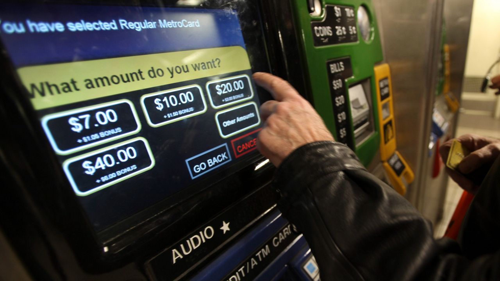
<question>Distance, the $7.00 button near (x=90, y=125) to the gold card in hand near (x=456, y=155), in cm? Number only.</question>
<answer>55.4</answer>
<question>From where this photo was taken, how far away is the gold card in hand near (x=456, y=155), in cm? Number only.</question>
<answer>52.1</answer>
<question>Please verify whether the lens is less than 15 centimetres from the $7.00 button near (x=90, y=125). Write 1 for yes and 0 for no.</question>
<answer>0</answer>
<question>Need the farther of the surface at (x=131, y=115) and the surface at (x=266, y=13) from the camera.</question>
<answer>surface at (x=266, y=13)</answer>
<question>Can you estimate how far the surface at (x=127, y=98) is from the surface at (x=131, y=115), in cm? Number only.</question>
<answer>1.6</answer>
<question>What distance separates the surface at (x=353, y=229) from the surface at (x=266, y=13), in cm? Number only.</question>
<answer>26.8</answer>
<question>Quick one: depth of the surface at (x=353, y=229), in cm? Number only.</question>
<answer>27.0</answer>
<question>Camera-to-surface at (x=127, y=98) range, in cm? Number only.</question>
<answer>27.9</answer>
